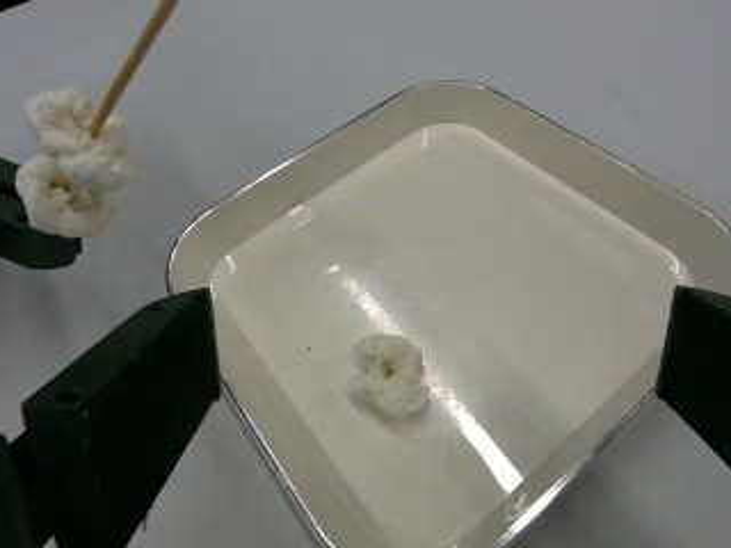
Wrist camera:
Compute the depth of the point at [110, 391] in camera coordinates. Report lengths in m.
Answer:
0.063 m
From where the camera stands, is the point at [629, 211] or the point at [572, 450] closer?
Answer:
the point at [572, 450]
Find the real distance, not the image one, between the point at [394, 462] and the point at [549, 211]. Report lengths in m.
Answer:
0.108 m
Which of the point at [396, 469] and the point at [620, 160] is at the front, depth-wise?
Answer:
the point at [396, 469]
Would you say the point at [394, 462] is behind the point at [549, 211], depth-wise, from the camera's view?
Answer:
no
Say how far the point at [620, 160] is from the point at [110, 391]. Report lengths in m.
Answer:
0.170 m
